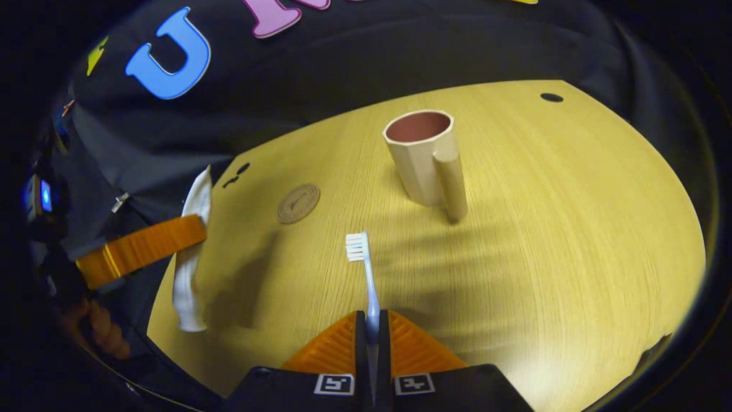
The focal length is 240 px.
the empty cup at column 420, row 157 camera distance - 21.2 cm
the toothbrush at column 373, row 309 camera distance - 13.0 cm
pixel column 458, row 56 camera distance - 38.7 cm
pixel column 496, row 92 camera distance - 39.2 cm
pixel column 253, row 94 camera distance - 49.8 cm
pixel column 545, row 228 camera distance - 17.9 cm
